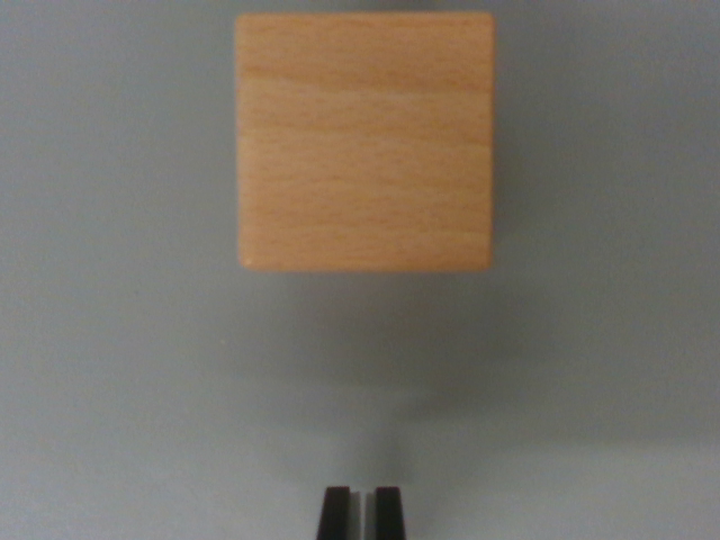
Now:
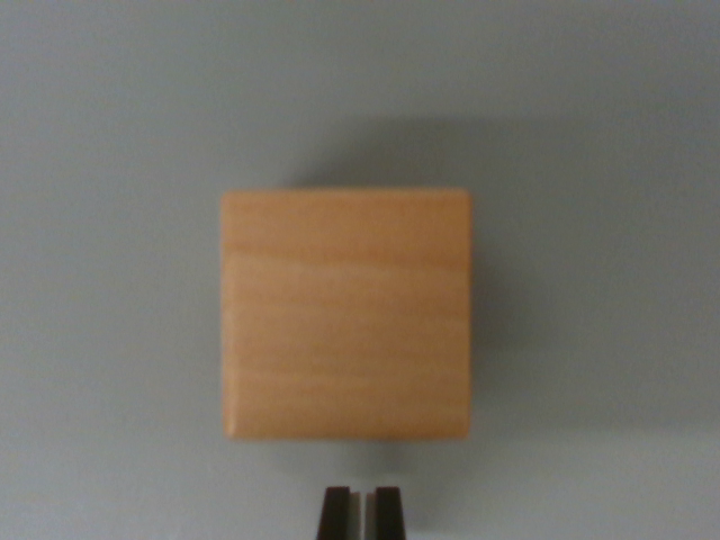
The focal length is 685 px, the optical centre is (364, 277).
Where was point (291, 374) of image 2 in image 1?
[309, 201]
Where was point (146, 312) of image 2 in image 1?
[156, 185]
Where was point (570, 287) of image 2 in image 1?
[588, 160]
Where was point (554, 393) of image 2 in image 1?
[571, 269]
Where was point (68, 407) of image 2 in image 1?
[76, 282]
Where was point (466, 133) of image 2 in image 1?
[482, 2]
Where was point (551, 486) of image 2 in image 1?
[568, 364]
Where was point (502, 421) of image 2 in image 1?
[518, 298]
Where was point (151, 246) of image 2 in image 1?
[161, 118]
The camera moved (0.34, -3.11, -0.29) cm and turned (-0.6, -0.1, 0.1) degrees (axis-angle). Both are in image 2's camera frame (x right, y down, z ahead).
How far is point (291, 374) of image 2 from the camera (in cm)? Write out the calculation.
In image 1: (309, 201)
Lens distortion: small
Without the rotation = (309, 201) rotated by (0.6, 0.1, -0.1) degrees = (310, 194)
Disparity in y = 194 − 374 = -180 px
Pixels from centre = 194 − 277 = -83 px
Depth = (focal length × move down − pixels from centre × move ahead) / disparity = (685 × (-3.11) − (-83) × (-0.29)) / (-180) = (-2130.35 − 24.07) / (-180) = -2154.42 / (-180) = 12.0 cm
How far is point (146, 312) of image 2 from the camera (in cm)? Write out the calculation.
In image 1: (156, 185)
Lens distortion: small
Without the rotation = (156, 185) rotated by (0.6, 0.1, -0.1) degrees = (157, 178)
Disparity in y = 178 − 312 = -134 px
Pixels from centre = 178 − 277 = -99 px
Depth = (focal length × move down − pixels from centre × move ahead) / disparity = (685 × (-3.11) − (-99) × (-0.29)) / (-134) = (-2130.35 − 28.71) / (-134) = -2159.06 / (-134) = 16.1 cm
